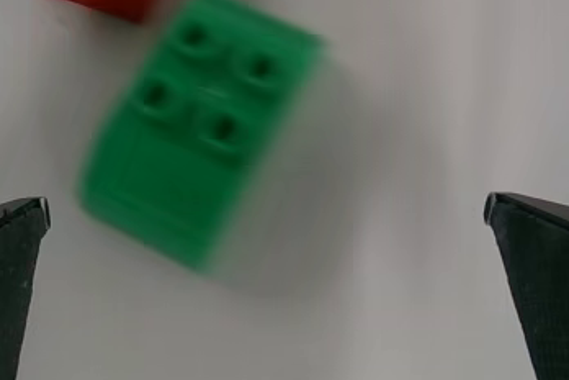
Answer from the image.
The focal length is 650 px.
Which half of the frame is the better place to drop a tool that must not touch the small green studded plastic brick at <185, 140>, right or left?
right

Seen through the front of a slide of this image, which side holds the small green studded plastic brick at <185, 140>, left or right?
left

